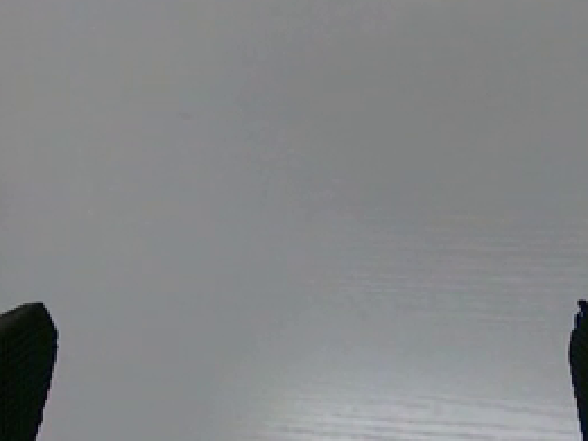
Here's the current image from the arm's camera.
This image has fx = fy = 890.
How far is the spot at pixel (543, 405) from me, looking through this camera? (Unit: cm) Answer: 38.9 cm
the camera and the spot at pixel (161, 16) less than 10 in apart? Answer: no
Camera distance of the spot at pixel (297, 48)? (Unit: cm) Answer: 52.3 cm
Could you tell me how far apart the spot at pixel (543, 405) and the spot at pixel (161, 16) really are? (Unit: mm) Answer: 356 mm
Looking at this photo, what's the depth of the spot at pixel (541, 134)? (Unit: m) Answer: 0.426 m
